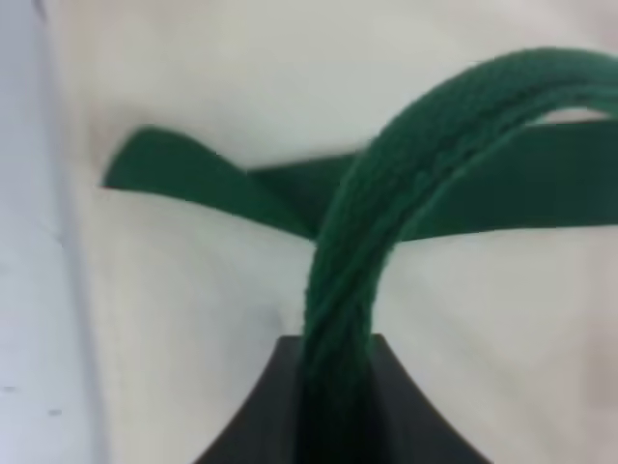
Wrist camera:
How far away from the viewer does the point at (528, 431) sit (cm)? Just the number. 28.8
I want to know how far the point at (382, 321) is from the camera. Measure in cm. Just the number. 26.5
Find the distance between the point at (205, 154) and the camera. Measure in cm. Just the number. 25.4
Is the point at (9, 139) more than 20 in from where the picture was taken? no
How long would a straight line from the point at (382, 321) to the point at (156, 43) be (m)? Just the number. 0.154
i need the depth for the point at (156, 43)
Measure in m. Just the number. 0.245
